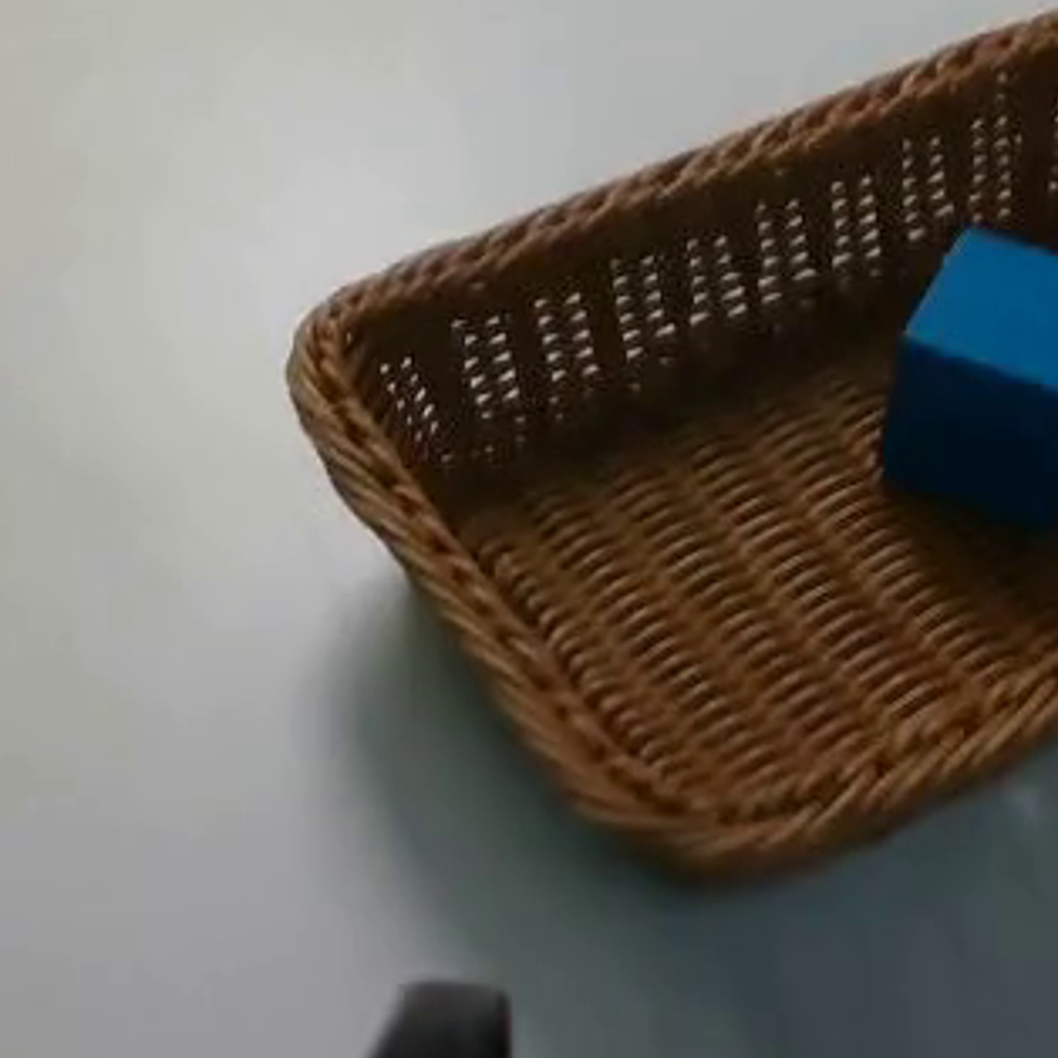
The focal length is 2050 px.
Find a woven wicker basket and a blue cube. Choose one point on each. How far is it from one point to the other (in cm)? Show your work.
Woven wicker basket: at (601, 416), depth: about 57.1 cm
Blue cube: at (1019, 331), depth: about 52.2 cm
Gap in the image plane: about 10.6 cm
Depth gap = 57.1 - 52.2 = 4.9 cm
Total distance = sqrt(gap in the image plane^2 + depth gap^2) = sqrt(10.6^2 + 4.9^2) = 11.7 cm
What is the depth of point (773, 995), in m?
0.47
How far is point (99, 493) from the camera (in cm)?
56.4
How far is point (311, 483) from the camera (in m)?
0.57
